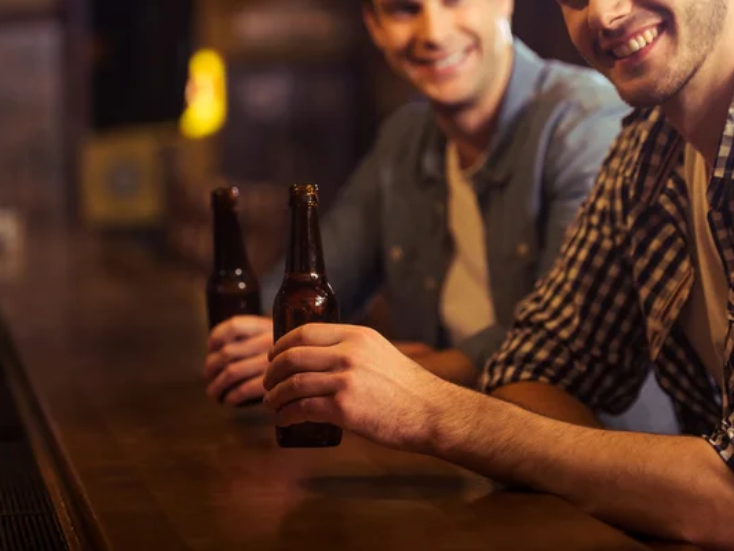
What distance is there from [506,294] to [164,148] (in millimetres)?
5126

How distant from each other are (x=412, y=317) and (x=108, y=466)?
1018 mm

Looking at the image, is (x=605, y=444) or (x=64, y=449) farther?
(x=64, y=449)

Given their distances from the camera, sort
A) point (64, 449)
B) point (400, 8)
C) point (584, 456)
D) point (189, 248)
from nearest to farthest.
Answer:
point (584, 456), point (64, 449), point (400, 8), point (189, 248)

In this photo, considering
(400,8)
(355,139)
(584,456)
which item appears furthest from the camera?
(355,139)

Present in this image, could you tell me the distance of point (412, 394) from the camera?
1158 mm

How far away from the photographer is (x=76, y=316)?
258 centimetres

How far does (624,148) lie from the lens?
157cm

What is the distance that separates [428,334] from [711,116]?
94 centimetres

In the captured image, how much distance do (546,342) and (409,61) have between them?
67 cm

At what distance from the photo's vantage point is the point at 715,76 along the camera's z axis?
50.4 inches

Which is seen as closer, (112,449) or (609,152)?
(112,449)

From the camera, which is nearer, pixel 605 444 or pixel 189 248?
pixel 605 444

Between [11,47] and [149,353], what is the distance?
5521 mm

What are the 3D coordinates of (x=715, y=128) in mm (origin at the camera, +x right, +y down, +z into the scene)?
(397, -167, 1332)

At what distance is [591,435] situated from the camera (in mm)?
1110

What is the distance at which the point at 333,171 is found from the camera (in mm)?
8597

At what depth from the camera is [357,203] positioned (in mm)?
2309

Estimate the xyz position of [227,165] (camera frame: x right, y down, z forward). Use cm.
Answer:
(-103, -81, 865)

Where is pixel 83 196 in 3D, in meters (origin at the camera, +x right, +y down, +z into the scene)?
(-1.66, -0.46, 6.87)

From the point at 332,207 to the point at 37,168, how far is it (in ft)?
16.6

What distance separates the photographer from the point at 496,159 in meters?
1.99

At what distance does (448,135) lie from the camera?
84.8 inches
